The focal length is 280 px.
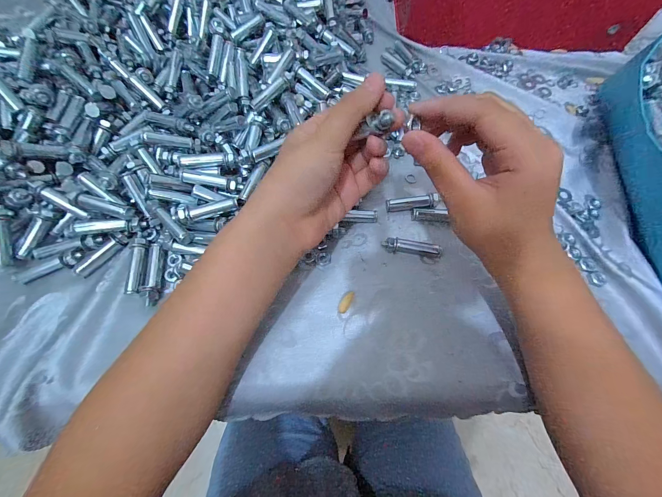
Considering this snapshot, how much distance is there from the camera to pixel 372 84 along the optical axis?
173 millimetres

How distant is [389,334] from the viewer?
0.244 metres

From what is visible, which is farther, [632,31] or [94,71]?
[632,31]

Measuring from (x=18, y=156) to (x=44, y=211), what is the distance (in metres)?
0.048

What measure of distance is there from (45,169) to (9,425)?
0.681 feet

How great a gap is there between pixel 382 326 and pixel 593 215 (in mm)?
241

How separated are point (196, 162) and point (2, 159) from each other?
0.491 feet

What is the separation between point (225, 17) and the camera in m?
0.332

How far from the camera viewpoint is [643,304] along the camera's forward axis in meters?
0.242

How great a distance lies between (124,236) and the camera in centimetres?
25.7

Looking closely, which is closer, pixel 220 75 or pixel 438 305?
pixel 438 305

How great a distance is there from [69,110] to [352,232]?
0.295 metres

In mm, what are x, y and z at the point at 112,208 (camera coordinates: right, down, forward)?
(-187, -34, 244)

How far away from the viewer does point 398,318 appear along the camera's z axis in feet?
0.816

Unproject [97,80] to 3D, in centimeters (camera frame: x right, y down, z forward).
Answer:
(-23.9, -17.1, 29.1)

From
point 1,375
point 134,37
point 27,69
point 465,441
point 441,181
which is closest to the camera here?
point 441,181

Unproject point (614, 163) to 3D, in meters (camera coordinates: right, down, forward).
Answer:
(0.308, -0.091, 0.308)

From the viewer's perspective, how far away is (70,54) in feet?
0.951

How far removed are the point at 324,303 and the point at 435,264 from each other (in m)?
0.109

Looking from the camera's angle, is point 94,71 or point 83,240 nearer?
point 83,240

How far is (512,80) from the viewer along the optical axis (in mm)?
353

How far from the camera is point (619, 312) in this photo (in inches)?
9.91

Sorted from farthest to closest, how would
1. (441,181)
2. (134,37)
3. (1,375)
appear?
(134,37) → (1,375) → (441,181)
